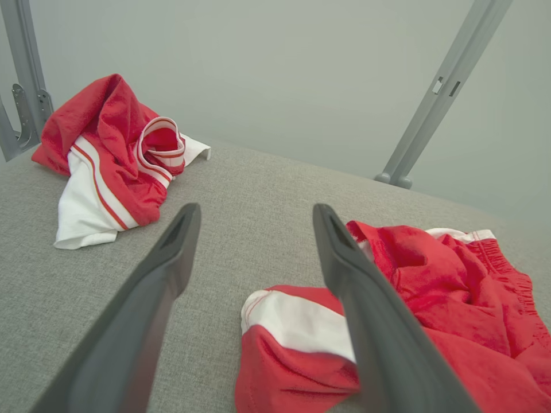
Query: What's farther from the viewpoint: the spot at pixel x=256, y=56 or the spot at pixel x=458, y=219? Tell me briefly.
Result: The spot at pixel x=256, y=56 is deeper.
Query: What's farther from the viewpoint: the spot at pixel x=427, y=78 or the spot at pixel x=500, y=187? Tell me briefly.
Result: The spot at pixel x=500, y=187 is deeper.
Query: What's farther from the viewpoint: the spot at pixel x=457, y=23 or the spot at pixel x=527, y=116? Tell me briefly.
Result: The spot at pixel x=527, y=116 is deeper.
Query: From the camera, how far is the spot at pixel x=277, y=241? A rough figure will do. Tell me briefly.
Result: That's 27 cm.
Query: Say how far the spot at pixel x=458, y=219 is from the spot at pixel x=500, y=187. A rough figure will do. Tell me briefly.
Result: Roughly 47 cm.
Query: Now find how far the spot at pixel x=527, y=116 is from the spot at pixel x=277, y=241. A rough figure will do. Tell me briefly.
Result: The distance is about 71 cm.
